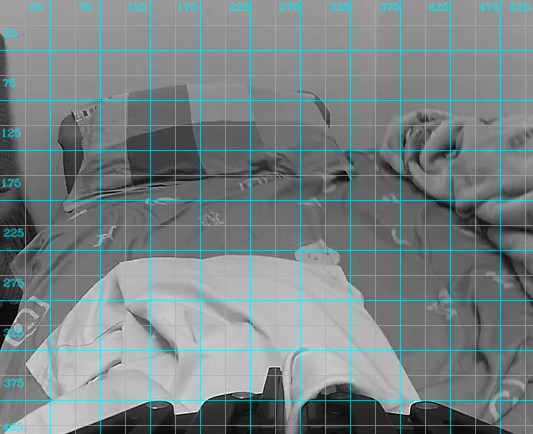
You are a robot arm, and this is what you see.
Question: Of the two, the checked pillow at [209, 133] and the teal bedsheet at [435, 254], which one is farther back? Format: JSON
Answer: {"result": "checked pillow"}

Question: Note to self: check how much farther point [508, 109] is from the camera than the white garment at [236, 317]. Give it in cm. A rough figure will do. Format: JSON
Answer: {"result_cm": 63}

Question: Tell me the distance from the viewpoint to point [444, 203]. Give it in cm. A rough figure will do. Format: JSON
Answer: {"result_cm": 79}

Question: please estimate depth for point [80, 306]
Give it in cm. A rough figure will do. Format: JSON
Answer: {"result_cm": 38}

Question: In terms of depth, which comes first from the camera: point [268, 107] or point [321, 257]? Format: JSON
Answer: {"result": "point [321, 257]"}

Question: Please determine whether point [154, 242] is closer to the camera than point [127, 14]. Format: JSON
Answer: {"result": true}

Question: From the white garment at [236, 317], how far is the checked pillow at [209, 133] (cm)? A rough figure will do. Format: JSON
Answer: {"result_cm": 76}

